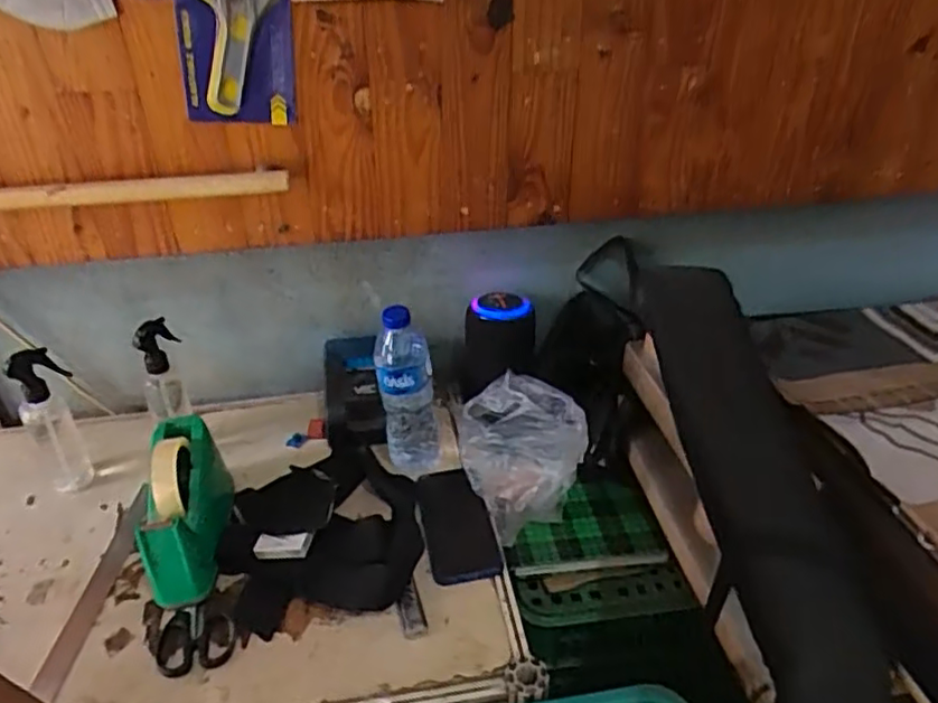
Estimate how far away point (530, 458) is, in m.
0.819
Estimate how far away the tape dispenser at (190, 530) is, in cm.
81.1
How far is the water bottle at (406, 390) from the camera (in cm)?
87.0
